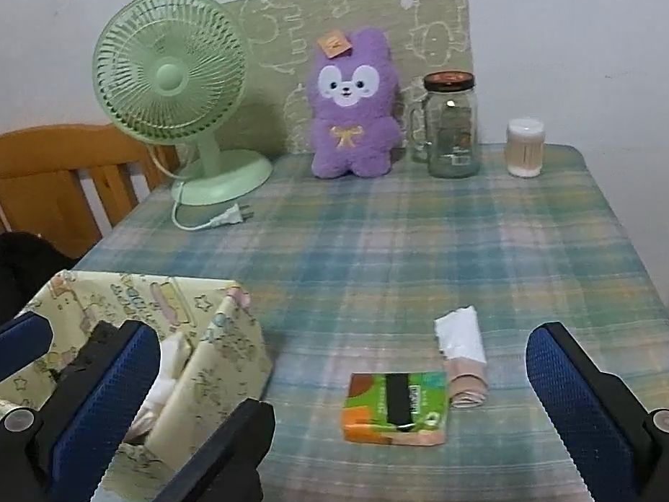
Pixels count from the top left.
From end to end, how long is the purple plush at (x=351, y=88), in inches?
8.6 in.
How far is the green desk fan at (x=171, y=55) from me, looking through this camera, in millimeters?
523 mm.
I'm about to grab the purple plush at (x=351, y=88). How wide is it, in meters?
0.122 m.
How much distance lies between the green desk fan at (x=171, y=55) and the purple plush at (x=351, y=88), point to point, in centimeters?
25.9 cm.
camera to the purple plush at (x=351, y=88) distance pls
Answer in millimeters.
630 mm.
